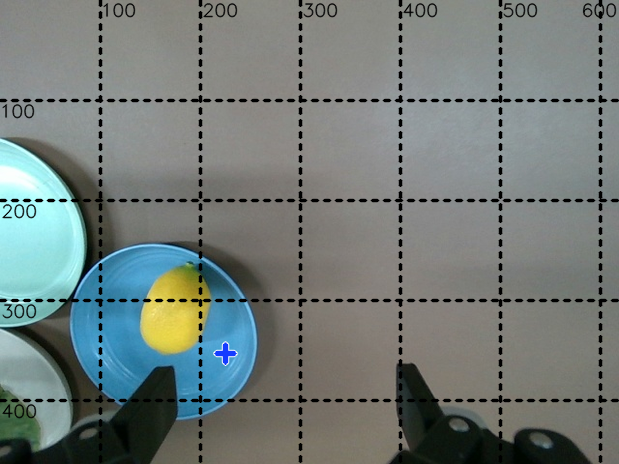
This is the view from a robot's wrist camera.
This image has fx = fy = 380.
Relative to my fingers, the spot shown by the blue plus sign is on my left.
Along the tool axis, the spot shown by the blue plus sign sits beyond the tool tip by 23.2 cm.
